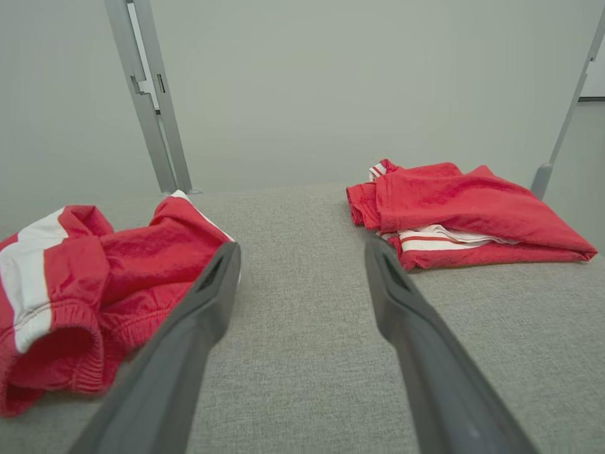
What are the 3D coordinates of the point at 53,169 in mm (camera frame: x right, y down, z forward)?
(-589, -135, 702)

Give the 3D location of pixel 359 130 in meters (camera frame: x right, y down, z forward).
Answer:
(0.134, -0.226, 0.740)

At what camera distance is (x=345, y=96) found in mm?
693

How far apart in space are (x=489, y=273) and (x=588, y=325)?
77 millimetres

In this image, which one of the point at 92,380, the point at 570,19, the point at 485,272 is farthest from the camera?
the point at 570,19

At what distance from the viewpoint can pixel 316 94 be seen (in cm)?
68.5

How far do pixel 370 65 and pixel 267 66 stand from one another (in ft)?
0.718

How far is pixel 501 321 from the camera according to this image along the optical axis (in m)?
0.240

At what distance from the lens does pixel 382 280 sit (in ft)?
0.291

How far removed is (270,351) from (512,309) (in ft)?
0.636

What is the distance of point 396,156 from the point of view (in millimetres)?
783

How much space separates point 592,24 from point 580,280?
738 millimetres

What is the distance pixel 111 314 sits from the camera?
0.195 meters

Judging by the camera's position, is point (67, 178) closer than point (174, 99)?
No

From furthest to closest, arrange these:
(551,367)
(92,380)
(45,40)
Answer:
(45,40), (551,367), (92,380)

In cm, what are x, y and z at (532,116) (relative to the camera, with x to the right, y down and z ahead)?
(56.4, -26.9, 76.7)

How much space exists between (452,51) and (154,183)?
0.740m

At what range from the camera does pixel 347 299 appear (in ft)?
0.844

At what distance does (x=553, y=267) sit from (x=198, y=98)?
2.190 ft

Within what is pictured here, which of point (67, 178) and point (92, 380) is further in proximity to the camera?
point (67, 178)

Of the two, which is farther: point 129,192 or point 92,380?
point 129,192

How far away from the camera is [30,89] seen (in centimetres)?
60.9

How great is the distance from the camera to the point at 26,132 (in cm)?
65.1
